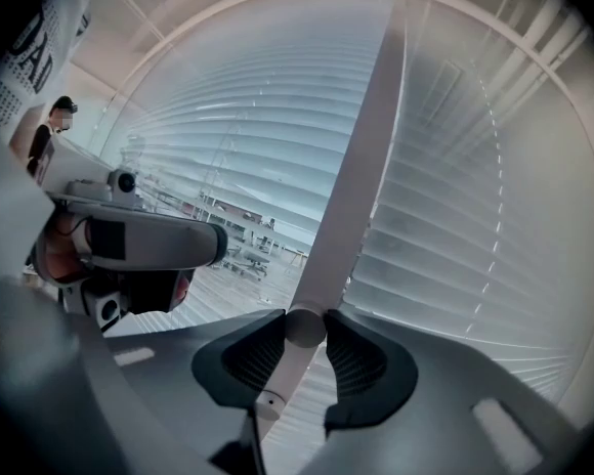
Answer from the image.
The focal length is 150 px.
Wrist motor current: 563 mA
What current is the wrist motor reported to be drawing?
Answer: The wrist motor is drawing 563 mA.
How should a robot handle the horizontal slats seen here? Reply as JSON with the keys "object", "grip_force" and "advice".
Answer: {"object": "blind slats", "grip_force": "light", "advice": "Touch gently and avoid bending or pulling the thin slats"}
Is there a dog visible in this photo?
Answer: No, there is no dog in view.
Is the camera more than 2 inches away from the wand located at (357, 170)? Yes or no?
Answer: Yes.
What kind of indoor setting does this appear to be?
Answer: A workspace with window blinds
